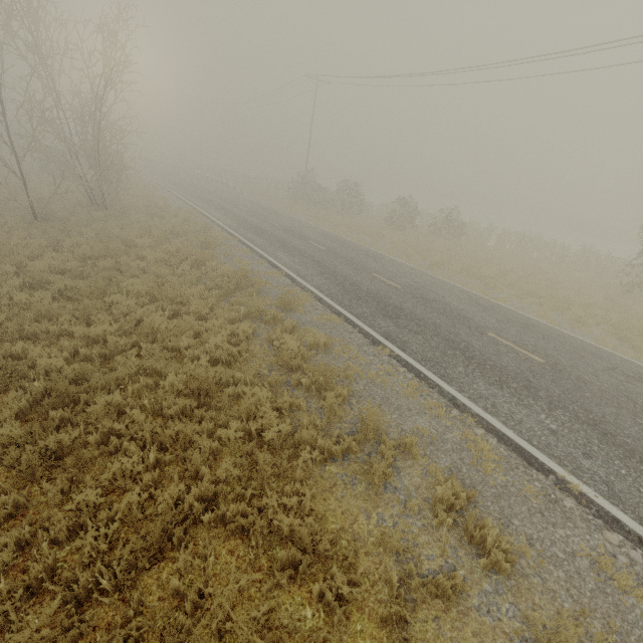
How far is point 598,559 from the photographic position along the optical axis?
4.55 m

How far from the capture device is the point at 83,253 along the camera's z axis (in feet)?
42.3

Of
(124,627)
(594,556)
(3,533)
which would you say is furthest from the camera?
(594,556)

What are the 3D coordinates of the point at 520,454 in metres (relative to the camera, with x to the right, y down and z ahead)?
(3.81, 2.55, 6.15)

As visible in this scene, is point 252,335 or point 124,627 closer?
point 124,627

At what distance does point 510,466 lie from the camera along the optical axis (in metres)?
5.92

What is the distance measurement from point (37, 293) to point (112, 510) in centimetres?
802

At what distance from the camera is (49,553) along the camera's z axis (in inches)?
158

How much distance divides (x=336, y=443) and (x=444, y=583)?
2.54m

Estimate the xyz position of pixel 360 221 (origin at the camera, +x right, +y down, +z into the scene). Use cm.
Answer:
(352, -910, 2928)

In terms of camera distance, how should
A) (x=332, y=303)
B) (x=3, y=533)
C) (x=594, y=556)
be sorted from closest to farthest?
(x=3, y=533) → (x=594, y=556) → (x=332, y=303)

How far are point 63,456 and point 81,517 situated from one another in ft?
5.17

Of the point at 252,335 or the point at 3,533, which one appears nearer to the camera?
the point at 3,533

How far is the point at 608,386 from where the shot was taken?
330 inches

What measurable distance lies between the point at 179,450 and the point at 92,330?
14.3 feet

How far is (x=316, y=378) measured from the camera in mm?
7125

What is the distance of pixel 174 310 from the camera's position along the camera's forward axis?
970 cm

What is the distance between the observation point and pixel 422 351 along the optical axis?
29.6ft

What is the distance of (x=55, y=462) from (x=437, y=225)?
26.4 m

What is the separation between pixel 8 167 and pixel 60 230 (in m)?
3.88

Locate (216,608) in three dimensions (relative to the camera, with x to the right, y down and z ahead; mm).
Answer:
(-1184, 3236, 3627)

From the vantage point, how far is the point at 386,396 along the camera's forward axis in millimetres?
7328

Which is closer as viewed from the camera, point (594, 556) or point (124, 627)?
point (124, 627)
